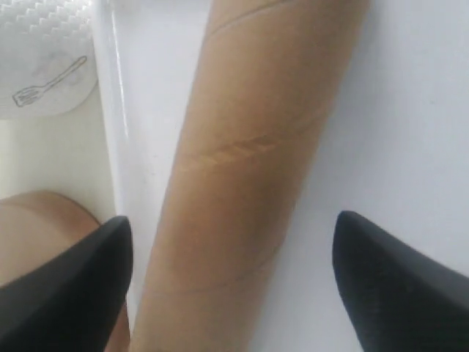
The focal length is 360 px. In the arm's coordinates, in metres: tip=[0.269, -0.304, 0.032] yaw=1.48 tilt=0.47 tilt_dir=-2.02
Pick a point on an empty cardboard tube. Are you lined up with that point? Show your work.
Empty cardboard tube: at (248, 169)
Going straight down, the gripper lands at: (238, 255)
Offset right in the image ≈ 0.003 m
Offset up in the image ≈ 0.030 m
Image right, in the arm's axes = (cos(yaw), sin(yaw)) = (cos(1.48), sin(1.48)) = (0.091, 0.996)
Image up, in the arm's axes = (-sin(yaw), cos(yaw)) = (-0.996, 0.091)
Move = offset right * image right + offset up * image up = 0.003 * (0.091, 0.996) + 0.030 * (-0.996, 0.091) = (-0.030, 0.006) m
New position = tip + move = (0.269, -0.304) + (-0.030, 0.006) = (0.239, -0.298) m
Distance to move = sqrt((-0.030)^2 + 0.006^2) = 0.031 m
Lined up (within 0.02 m)? 0.031 >= 0.02, so no
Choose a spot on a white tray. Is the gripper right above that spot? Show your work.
White tray: at (396, 131)
Going straight down, the gripper lands at: (238, 255)
Offset right in the image ≈ 0.043 m
Offset up in the image ≈ 0.039 m
Image right, in the arm's axes = (cos(yaw), sin(yaw)) = (cos(1.48), sin(1.48)) = (0.091, 0.996)
Image up, in the arm's axes = (-sin(yaw), cos(yaw)) = (-0.996, 0.091)
Move = offset right * image right + offset up * image up = 0.043 * (0.091, 0.996) + 0.039 * (-0.996, 0.091) = (-0.035, 0.046) m
New position = tip + move = (0.269, -0.304) + (-0.035, 0.046) = (0.234, -0.258) m
Distance to move = sqrt((-0.035)^2 + 0.046^2) = 0.058 m
Lined up (within 0.02 m)? 0.058 >= 0.02, so no
